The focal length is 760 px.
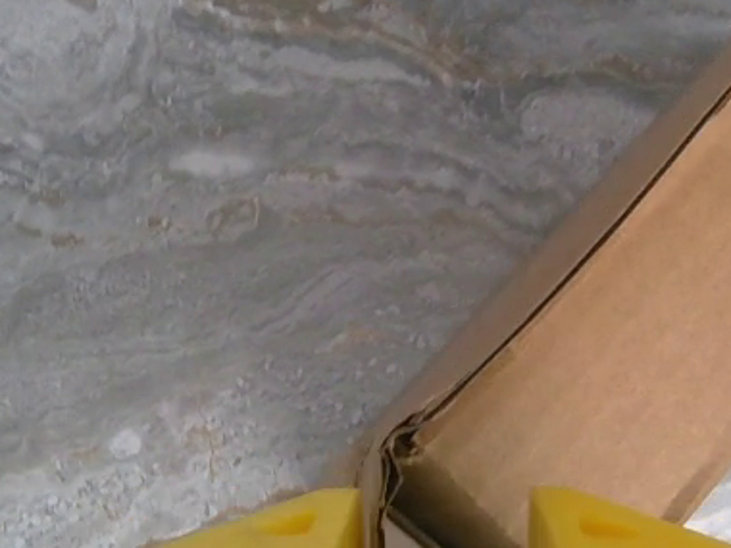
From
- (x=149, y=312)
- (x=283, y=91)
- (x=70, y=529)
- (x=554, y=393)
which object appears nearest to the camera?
(x=554, y=393)

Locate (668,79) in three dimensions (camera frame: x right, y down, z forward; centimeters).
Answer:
(14.6, -9.4, 34.9)

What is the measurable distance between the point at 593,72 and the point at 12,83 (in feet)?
0.84

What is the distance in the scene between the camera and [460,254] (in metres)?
0.31

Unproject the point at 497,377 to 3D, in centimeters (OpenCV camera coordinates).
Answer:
(2.3, 1.8, 13.0)

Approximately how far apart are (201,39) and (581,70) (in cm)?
17.5

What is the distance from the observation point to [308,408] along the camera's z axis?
290mm

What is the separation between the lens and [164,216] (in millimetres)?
308

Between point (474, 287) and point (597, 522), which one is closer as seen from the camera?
point (597, 522)

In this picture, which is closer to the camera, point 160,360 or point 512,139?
point 160,360

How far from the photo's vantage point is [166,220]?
0.31m

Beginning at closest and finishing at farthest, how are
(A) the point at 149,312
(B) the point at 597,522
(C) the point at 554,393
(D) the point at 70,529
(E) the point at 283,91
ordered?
(B) the point at 597,522 → (C) the point at 554,393 → (D) the point at 70,529 → (A) the point at 149,312 → (E) the point at 283,91

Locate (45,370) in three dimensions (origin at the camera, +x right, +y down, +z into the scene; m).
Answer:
(-0.116, 0.035, 0.286)

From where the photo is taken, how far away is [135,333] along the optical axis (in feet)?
0.96

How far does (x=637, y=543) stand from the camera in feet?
0.24

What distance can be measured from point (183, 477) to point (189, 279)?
0.243ft

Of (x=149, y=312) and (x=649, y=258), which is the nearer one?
(x=649, y=258)

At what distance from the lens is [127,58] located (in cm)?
32.8

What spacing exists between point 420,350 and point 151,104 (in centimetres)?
15.2

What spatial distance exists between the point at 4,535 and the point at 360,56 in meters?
0.23

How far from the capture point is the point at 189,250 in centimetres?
30.5

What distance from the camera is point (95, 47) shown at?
32.9 cm

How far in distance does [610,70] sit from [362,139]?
0.416 ft
